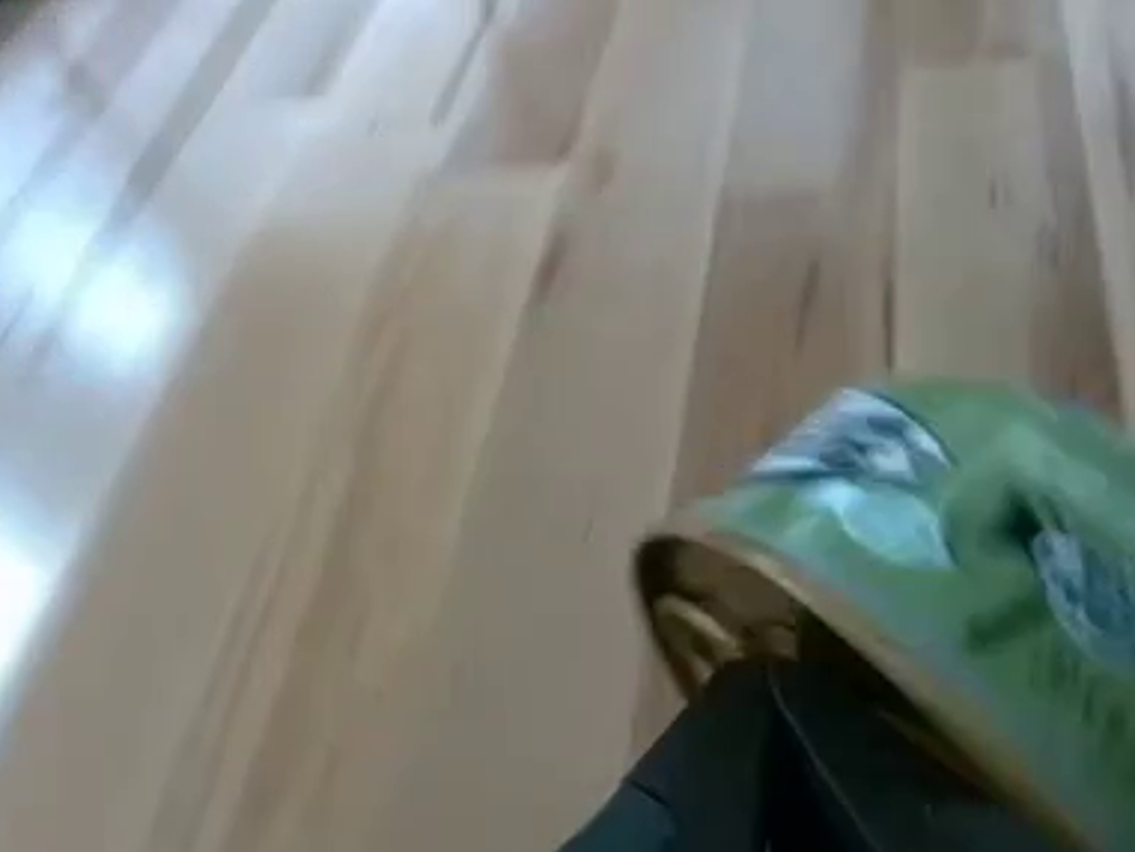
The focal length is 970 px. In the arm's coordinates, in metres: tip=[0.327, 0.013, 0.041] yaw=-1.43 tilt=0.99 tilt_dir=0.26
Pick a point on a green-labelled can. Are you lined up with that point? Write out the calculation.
Green-labelled can: pixel (1064, 618)
Where the gripper would land, going straight down: (771, 706)
Error right in the image ≈ 0.027 m
Error up in the image ≈ -0.010 m (measured parallel to the ground, though from here the point appears above the landing spot)
Image right, in the arm's axes = (cos(yaw), sin(yaw)) = (cos(-1.43), sin(-1.43)) = (0.140, -0.990)
Image up, in the arm's axes = (-sin(yaw), cos(yaw)) = (0.990, 0.140)
Move = error right × image right + error up × image up = 0.027 × (0.140, -0.990) + (-0.010) × (0.990, 0.140) = (-0.006, -0.028) m
Target = tip + move = (0.327, 0.013) + (-0.006, -0.028) = (0.321, -0.015) m
Length of the move = √((-0.006)² + (-0.028)²) = 0.029 m
Lined up (within 0.02 m)? 0.029 ≥ 0.02, so no
